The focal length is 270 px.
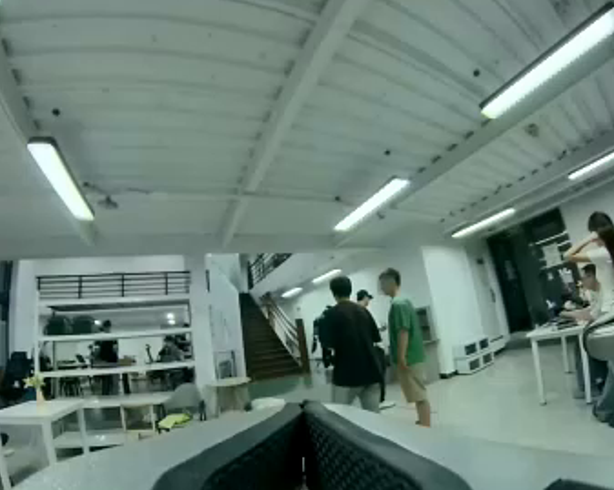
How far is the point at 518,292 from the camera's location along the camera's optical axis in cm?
539.5

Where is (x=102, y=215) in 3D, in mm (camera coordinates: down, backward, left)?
(-397, -2884, 2475)

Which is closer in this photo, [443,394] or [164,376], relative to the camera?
[443,394]

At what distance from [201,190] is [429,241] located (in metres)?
3.929

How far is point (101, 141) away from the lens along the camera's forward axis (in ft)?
6.076

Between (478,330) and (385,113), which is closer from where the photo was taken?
(385,113)

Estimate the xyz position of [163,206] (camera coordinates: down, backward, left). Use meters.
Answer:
(-0.480, -3.055, 1.712)

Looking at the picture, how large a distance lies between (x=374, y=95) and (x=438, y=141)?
110.7 cm

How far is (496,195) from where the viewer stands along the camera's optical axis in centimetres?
425.6

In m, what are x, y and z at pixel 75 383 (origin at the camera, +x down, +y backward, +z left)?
(2.610, -3.923, 4.466)

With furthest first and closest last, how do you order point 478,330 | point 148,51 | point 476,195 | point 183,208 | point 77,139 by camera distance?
point 478,330, point 476,195, point 183,208, point 77,139, point 148,51

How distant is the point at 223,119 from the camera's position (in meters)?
2.030

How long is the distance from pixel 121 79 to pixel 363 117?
6.133 ft

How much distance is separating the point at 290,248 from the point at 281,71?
3.108 m

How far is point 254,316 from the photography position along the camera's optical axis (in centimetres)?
577.7

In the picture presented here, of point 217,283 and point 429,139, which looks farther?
point 217,283

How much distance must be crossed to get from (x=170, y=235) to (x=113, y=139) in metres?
2.103

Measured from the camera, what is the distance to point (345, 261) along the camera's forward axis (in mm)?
5865

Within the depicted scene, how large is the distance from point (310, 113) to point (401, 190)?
1846 millimetres

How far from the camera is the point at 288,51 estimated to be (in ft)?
5.186

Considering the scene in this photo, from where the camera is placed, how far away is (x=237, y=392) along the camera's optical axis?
310.2 cm

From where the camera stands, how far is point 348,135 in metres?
2.499

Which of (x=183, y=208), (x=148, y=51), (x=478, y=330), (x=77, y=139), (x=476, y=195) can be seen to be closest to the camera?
(x=148, y=51)
